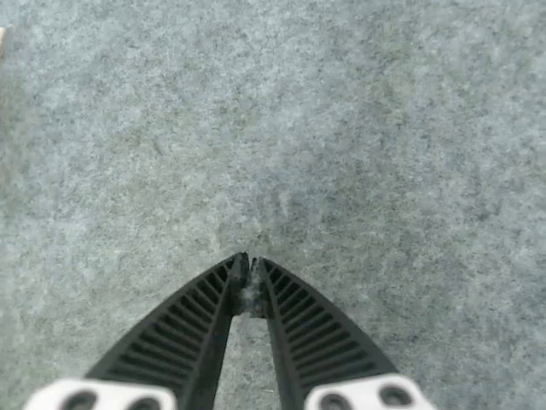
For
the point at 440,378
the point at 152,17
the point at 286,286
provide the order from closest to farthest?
the point at 286,286
the point at 440,378
the point at 152,17

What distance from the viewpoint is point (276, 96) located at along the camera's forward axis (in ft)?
0.58

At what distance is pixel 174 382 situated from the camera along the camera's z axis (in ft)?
0.27

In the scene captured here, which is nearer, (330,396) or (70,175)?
(330,396)

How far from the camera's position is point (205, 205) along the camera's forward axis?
0.17m

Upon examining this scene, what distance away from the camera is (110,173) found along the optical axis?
0.594ft

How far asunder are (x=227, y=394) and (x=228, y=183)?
8.7 centimetres

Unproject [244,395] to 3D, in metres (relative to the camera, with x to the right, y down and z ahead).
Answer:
(-0.015, 0.075, 0.153)

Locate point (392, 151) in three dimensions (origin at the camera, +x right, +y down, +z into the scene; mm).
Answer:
(47, -23, 164)

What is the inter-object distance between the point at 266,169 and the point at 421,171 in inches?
2.59

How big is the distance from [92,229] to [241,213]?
70 millimetres

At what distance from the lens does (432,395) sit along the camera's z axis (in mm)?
144

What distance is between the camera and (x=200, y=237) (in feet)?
0.55

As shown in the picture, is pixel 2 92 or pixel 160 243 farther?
pixel 2 92

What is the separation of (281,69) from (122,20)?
3.50 inches

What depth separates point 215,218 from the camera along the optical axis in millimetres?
169

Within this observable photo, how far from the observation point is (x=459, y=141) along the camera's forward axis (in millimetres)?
161

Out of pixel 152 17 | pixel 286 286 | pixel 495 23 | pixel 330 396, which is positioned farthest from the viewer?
pixel 152 17

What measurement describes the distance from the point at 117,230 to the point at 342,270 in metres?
0.10

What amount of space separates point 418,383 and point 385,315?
0.03 meters

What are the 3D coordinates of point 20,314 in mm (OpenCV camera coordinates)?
(-117, 49, 173)

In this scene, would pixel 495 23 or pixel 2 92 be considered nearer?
pixel 495 23

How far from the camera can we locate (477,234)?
153 mm
